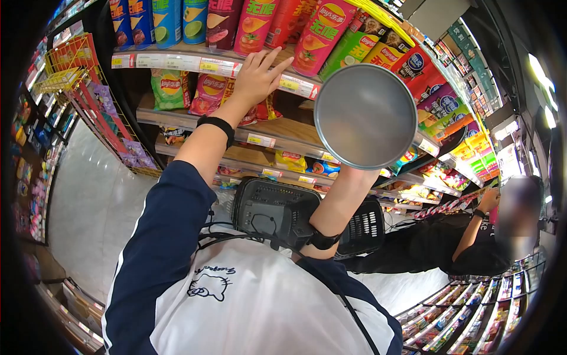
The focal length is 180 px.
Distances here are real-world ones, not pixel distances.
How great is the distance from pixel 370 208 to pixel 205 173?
1345 millimetres

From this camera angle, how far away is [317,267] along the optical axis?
283mm

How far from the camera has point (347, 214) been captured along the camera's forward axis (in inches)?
10.88

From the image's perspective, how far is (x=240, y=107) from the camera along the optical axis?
1.134ft

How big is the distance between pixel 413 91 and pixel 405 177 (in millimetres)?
607

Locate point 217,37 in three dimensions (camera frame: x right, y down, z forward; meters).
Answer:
(-0.139, -0.265, 0.279)

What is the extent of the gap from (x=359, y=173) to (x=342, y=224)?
102mm

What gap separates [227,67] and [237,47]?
52 mm

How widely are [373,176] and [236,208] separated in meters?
0.814

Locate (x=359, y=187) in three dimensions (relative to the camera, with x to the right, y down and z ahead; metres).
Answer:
(0.105, 0.026, 0.246)

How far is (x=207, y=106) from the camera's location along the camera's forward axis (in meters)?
0.496

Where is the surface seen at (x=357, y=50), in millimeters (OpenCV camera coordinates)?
(142, -235, 289)

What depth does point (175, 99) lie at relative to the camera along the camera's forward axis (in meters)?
0.459

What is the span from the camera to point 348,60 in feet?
1.034

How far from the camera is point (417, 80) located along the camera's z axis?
1.124 feet

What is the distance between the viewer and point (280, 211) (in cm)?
134.6

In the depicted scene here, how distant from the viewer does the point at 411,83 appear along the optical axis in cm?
36.2

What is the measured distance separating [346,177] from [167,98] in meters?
0.541
